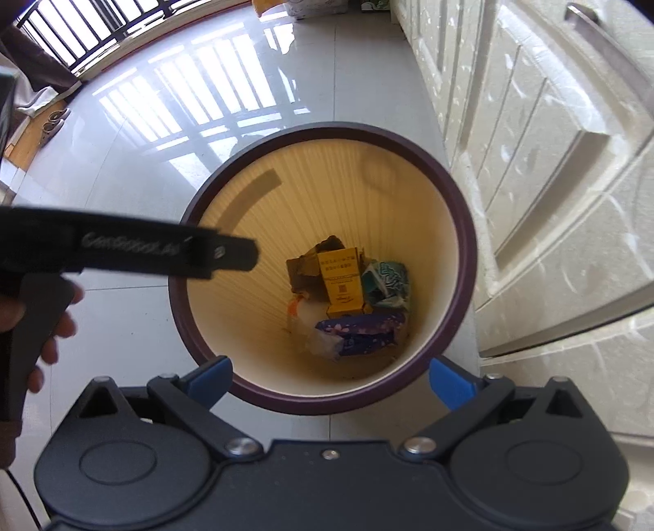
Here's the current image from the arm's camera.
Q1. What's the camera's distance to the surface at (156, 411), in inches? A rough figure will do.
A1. 3 in

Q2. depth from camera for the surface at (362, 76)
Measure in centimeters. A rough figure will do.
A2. 64 cm

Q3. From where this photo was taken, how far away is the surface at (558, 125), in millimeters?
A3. 133 mm

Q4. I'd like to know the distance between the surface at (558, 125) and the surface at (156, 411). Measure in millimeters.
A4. 247 mm

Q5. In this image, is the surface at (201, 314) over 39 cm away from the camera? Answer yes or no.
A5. No

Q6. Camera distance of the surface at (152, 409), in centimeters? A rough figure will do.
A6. 8 cm

